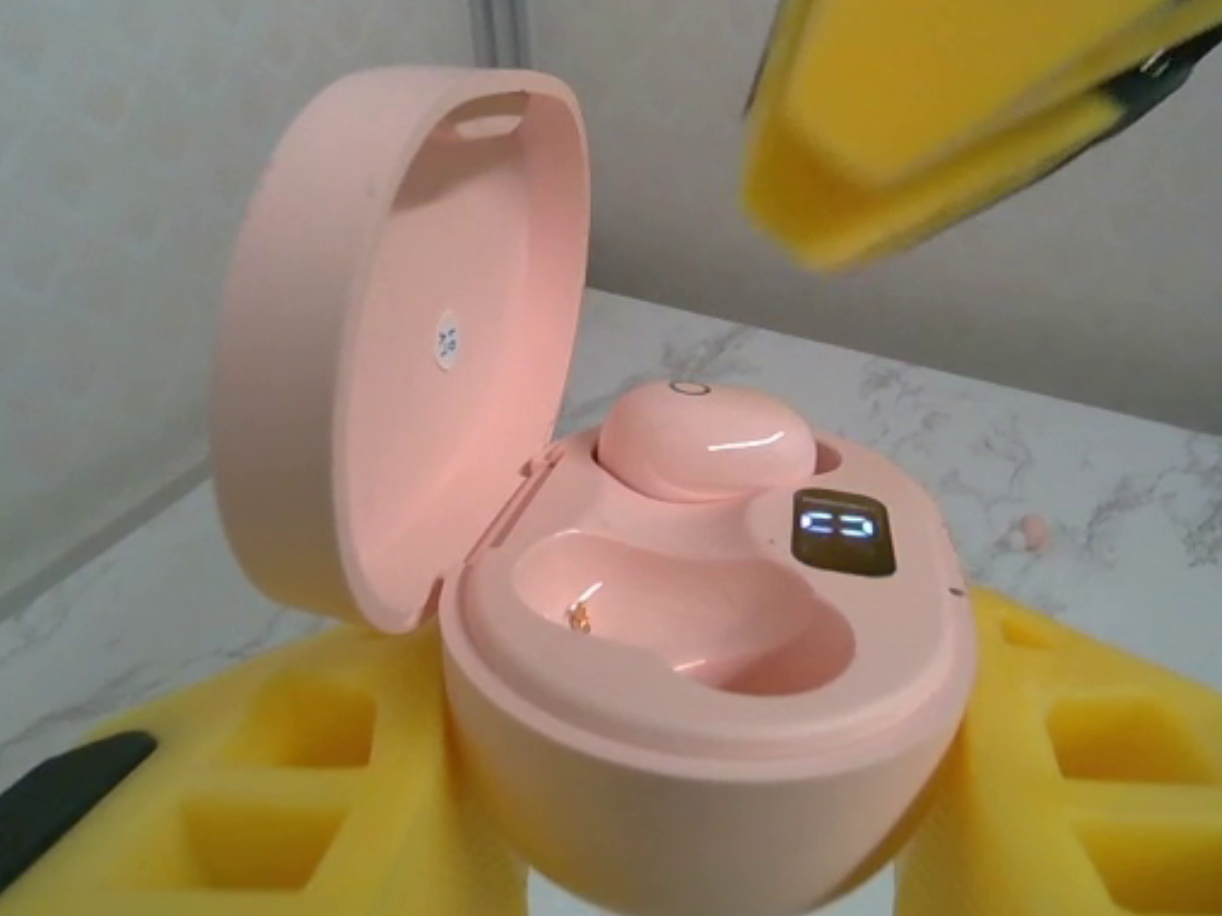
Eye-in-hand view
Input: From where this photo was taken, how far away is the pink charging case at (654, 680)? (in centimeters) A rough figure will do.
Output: roughly 7 centimeters
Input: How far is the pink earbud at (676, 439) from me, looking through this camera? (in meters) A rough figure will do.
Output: roughly 0.09 meters
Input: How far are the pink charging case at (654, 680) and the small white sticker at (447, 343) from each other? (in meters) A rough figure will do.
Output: roughly 0.05 meters
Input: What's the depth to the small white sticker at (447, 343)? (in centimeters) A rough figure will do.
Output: roughly 10 centimeters
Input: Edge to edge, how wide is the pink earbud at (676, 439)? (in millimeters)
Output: roughly 11 millimeters
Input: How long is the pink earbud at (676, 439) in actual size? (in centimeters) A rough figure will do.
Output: roughly 2 centimeters
